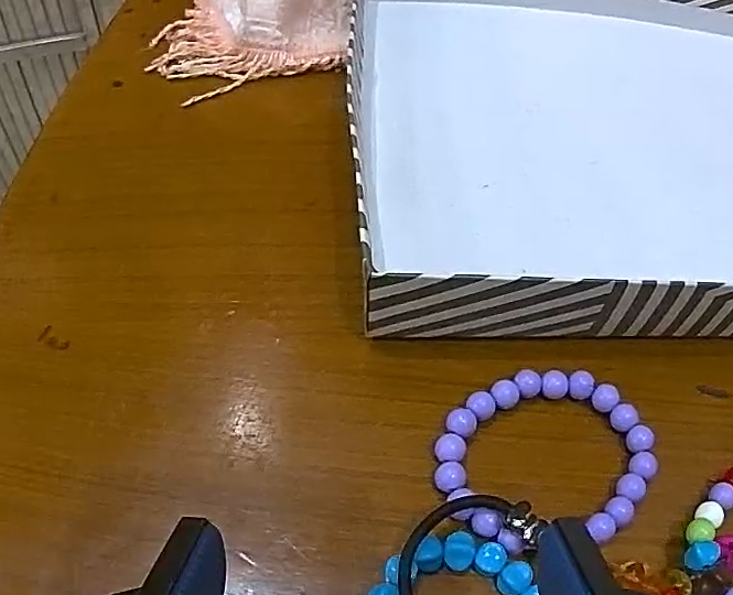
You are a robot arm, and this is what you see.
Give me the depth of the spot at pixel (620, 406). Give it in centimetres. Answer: 21.1
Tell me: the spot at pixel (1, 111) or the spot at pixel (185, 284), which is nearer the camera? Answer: spot at pixel (185, 284)
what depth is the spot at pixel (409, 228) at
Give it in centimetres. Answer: 26.1
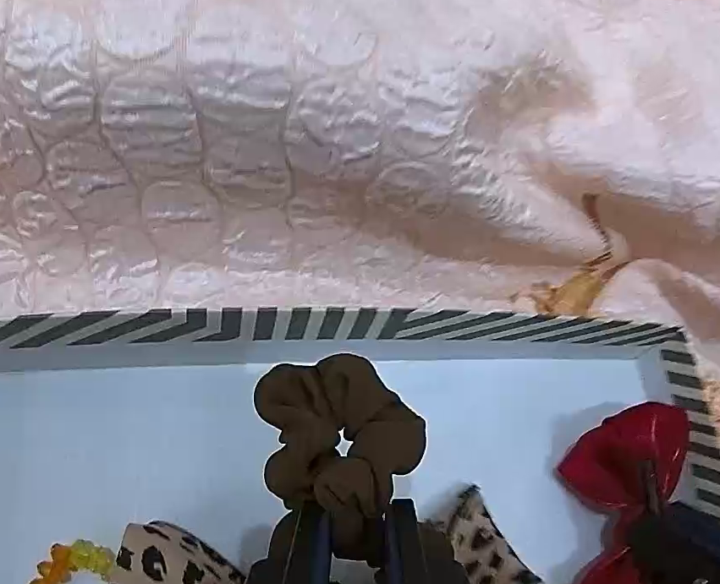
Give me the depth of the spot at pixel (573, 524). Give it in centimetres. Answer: 18.7
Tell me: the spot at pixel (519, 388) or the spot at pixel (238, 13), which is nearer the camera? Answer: spot at pixel (238, 13)
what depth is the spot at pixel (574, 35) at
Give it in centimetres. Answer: 23.1
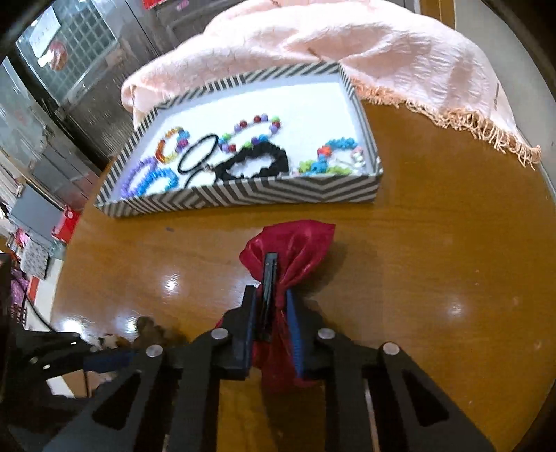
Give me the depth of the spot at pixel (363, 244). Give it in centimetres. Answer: 14.8
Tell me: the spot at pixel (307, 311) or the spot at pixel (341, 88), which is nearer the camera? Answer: spot at pixel (307, 311)
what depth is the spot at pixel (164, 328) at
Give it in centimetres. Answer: 15.7
